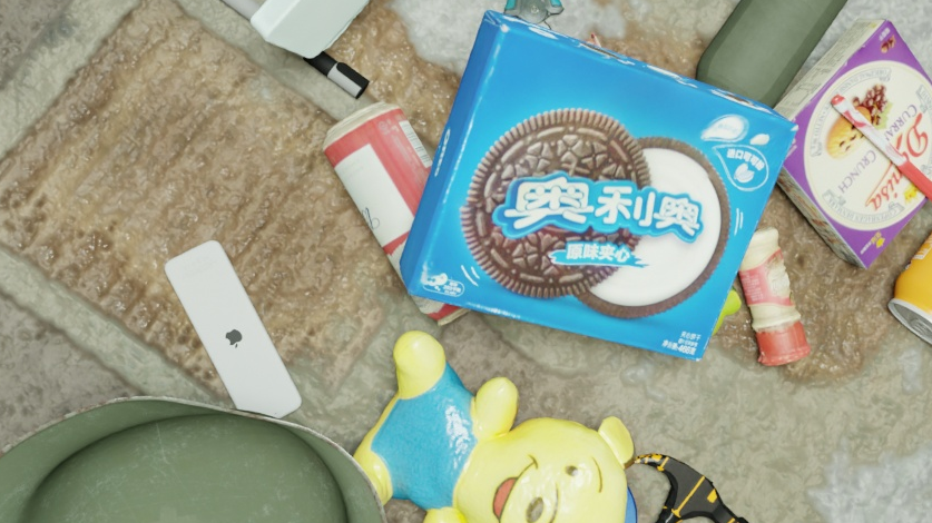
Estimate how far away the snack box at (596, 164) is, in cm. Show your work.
Opposite edges: (438, 143), (746, 251)
Actual size ≈ 23.3 cm
Apparent size = √((746 − 438)² + (251 − 143)²) = 326 px
Focal length ≈ 1020 px
Depth = focal length × actual size ÷ apparent size = 1020 × 23.3 ÷ 326 = 72.9 cm
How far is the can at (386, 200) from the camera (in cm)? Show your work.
Opposite edges: (347, 116), (466, 313)
Actual size ≈ 17.5 cm
Apparent size = √((466 − 347)² + (313 − 116)²) = 230 px
Depth = focal length × actual size ÷ apparent size = 1020 × 17.5 ÷ 230 = 77.6 cm
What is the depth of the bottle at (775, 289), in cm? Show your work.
Opposite edges: (753, 234), (789, 363)
Actual size ≈ 10.8 cm
Apparent size = √((789 − 753)² + (363 − 234)²) = 134 px
Depth = focal length × actual size ÷ apparent size = 1020 × 10.8 ÷ 134 = 82.2 cm
